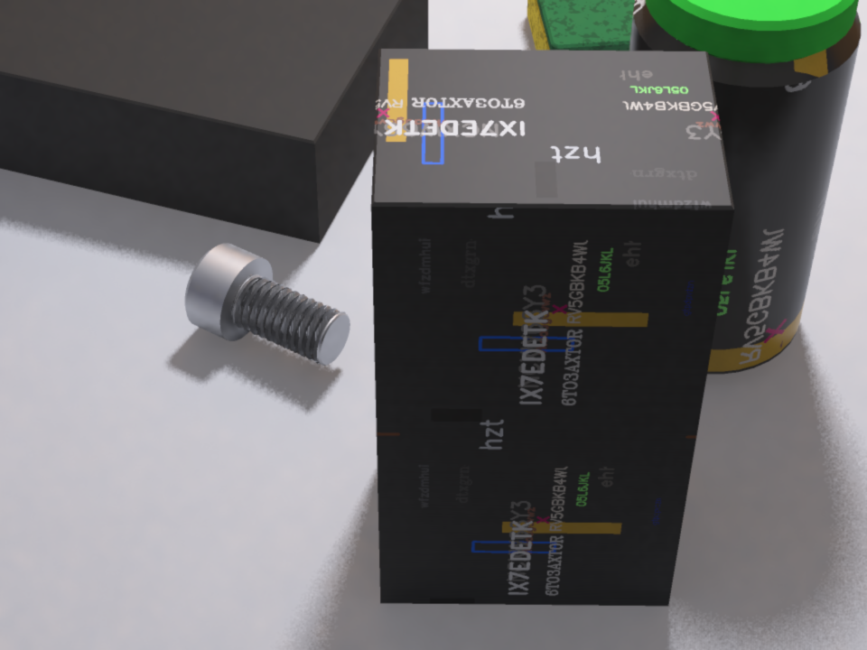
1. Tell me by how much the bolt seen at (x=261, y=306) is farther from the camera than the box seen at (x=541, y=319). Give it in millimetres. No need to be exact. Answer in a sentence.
Compared with the box seen at (x=541, y=319), the bolt seen at (x=261, y=306) is farther from the lens by 147 mm.
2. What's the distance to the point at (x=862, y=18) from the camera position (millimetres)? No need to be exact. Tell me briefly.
The camera depth at the point at (x=862, y=18) is 767 mm.
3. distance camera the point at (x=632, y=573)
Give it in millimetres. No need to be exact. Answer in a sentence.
Looking through the camera, the point at (x=632, y=573) is about 536 mm away.
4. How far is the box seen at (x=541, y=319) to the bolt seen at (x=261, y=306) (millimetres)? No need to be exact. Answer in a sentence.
The actual distance between the box seen at (x=541, y=319) and the bolt seen at (x=261, y=306) is close to 171 mm.
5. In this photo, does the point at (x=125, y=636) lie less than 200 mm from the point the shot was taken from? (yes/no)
no
